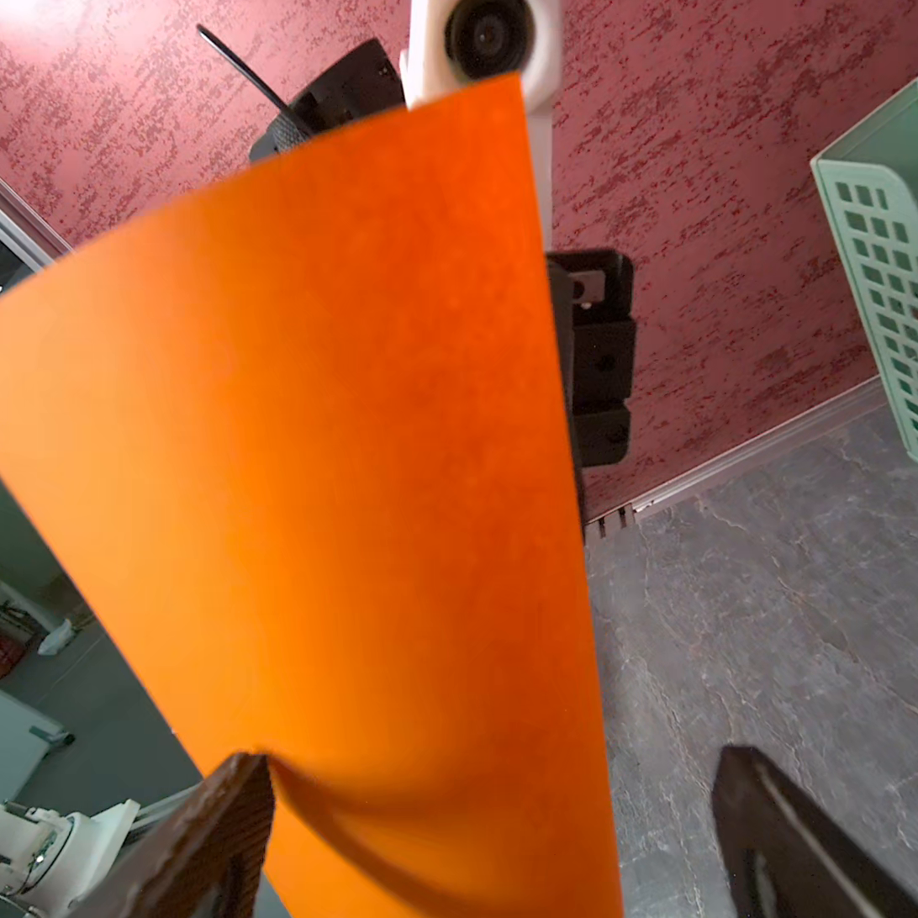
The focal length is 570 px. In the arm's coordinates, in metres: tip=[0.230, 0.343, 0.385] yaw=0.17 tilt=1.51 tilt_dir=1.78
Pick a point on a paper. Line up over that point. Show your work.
Paper: at (315, 456)
Going straight down, the gripper lands at: (605, 893)
Error right in the image ~ 0.013 m (as if seen from straight overhead; perspective puts the point's pixel left of the landing spot)
Error up in the image ~ 0.005 m
Image right, in the arm's axes = (cos(yaw), sin(yaw)) = (cos(0.17), sin(0.17)) = (0.986, 0.169)
Image up, in the arm's axes = (-sin(yaw), cos(yaw)) = (-0.169, 0.986)
Move = error right * image right + error up * image up = 0.013 * (0.986, 0.169) + 0.005 * (-0.169, 0.986) = (0.012, 0.007) m
Goal = tip + move = (0.230, 0.343) + (0.012, 0.007) = (0.242, 0.350) m
Length of the move = sqrt(0.012**2 + 0.007**2) = 0.014 m
Lined up before moving (within 0.02 m)? 0.014 < 0.02, so yes
